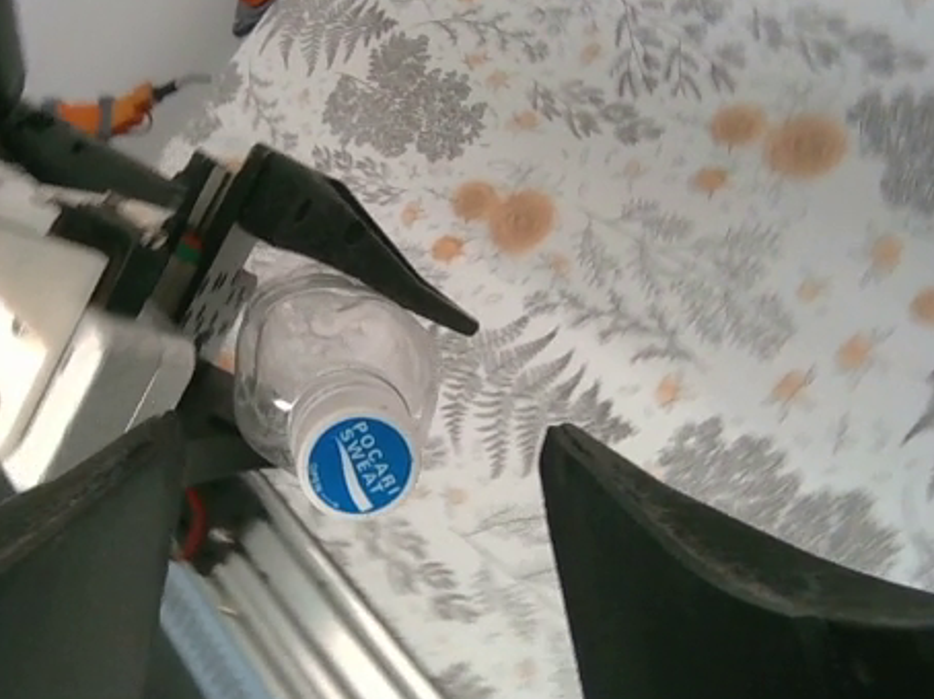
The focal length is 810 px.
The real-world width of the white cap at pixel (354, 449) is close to 2.9 cm.
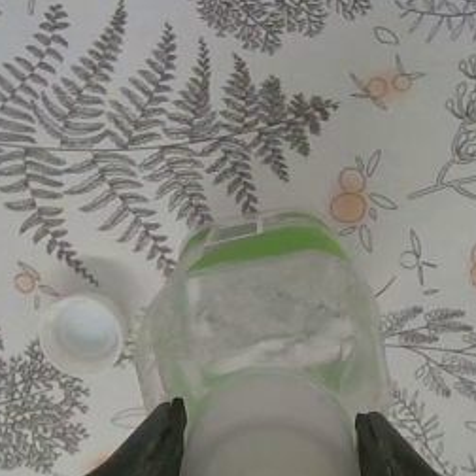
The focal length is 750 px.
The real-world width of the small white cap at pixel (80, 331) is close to 3.3 cm.
